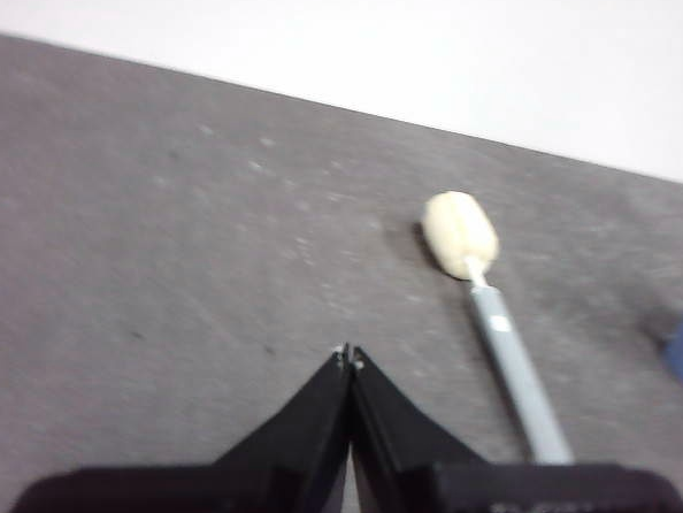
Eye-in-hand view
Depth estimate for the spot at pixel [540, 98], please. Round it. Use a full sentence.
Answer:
The spot at pixel [540, 98] sits 79 centimeters from the camera.
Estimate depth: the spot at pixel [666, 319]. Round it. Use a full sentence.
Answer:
The distance from the camera to the spot at pixel [666, 319] is 48 centimeters.
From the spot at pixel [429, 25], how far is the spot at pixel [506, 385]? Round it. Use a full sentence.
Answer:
In the real scene, the spot at pixel [429, 25] and the spot at pixel [506, 385] are separated by 54 centimeters, point to point.
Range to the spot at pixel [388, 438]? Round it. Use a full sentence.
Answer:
The depth of the spot at pixel [388, 438] is 9 centimeters.
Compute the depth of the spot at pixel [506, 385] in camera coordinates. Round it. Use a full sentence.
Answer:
The distance from the camera to the spot at pixel [506, 385] is 33 centimeters.
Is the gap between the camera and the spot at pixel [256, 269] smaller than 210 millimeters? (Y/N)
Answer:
N
